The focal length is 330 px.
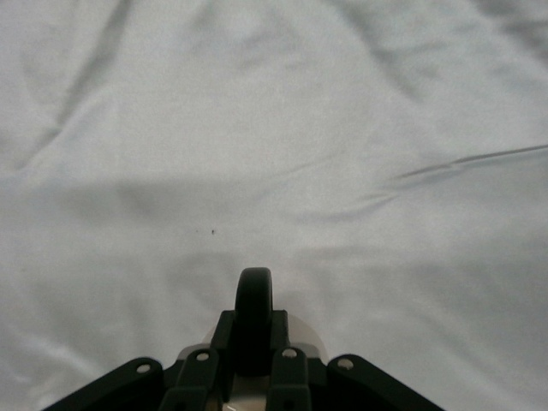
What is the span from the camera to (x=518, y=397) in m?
0.25

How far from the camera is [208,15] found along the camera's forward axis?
0.760 feet

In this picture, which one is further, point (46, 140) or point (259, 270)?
point (46, 140)

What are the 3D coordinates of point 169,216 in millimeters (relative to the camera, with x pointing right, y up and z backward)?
(-80, -7, -252)

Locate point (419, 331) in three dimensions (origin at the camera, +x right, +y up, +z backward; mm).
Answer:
(109, -94, -248)

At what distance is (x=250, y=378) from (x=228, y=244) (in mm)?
126

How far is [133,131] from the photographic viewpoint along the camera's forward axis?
0.805 feet

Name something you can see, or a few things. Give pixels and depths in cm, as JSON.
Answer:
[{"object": "white mug", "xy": [307, 336], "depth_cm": 21.9}]

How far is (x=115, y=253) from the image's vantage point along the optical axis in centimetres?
25.9

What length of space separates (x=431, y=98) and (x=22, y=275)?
341 millimetres

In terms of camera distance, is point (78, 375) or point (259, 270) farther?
point (78, 375)

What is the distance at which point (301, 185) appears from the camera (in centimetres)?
24.1

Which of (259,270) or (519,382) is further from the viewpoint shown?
(519,382)

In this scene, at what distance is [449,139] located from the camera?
0.753 feet

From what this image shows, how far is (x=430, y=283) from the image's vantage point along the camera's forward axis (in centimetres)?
24.3

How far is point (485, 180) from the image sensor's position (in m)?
0.23

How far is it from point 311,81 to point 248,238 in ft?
0.40

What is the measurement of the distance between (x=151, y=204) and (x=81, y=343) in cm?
13.4
